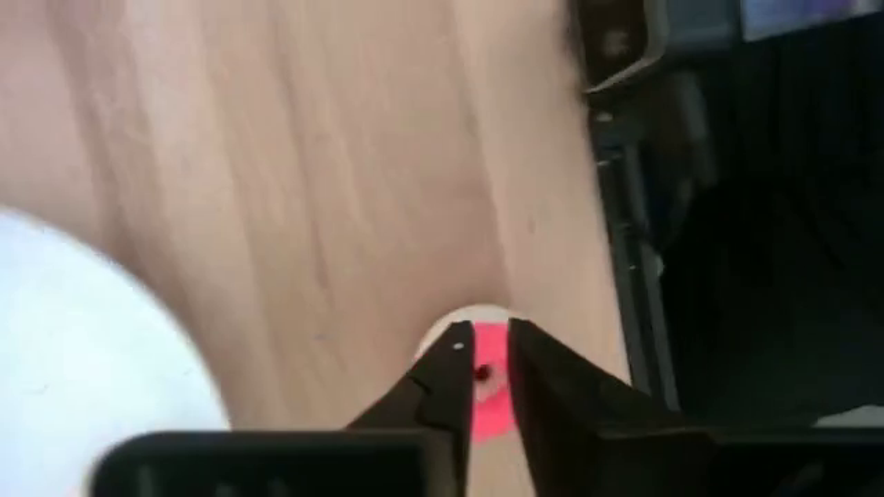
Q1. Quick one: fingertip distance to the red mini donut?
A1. 71 mm

